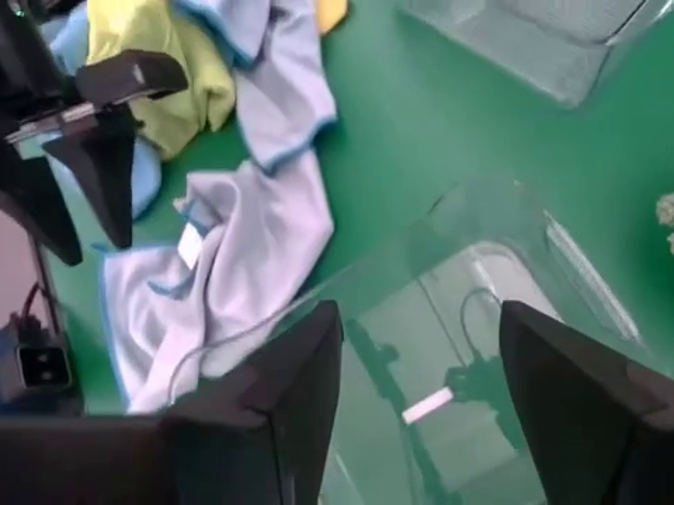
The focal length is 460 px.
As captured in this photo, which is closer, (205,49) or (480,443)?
(480,443)

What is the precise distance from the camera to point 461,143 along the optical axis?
1.241 ft

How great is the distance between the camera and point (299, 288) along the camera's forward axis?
40.0cm

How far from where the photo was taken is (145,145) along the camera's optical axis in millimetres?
475

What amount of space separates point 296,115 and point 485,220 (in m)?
0.195

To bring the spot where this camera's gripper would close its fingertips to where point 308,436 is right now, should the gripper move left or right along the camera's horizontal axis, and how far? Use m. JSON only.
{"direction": "left", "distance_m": 0.026}

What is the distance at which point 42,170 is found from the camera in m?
0.297

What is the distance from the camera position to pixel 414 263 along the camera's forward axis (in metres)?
0.369

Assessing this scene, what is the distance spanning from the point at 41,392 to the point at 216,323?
7.30 inches

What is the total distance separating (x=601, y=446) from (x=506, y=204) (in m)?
0.312

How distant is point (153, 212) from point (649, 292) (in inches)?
17.77

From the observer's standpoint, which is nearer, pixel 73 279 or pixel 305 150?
pixel 305 150

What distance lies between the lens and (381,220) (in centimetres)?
38.9

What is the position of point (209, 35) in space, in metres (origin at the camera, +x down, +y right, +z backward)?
(-0.198, -0.115, -0.427)

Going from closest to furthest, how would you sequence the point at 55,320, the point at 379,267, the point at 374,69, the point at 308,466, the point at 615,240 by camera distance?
the point at 308,466 → the point at 615,240 → the point at 379,267 → the point at 374,69 → the point at 55,320

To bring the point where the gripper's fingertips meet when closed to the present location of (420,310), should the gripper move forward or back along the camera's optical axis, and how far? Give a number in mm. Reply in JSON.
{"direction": "forward", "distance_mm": 250}

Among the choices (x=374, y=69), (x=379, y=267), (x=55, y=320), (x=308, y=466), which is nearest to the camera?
(x=308, y=466)

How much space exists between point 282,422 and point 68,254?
294 mm

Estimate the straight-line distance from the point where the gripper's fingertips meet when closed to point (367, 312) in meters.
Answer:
0.268

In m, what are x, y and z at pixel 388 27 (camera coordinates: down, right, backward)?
(-0.216, 0.050, -0.434)

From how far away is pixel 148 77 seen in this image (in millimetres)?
248

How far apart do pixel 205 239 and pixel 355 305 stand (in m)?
0.141

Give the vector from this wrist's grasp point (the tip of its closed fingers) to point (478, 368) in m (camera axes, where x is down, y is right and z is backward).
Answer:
(0.067, 0.084, -0.223)

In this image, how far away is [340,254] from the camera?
1.297 feet

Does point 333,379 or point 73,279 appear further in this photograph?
point 73,279

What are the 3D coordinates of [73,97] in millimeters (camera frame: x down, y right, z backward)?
(-85, -144, -264)

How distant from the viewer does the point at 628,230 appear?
0.314 meters
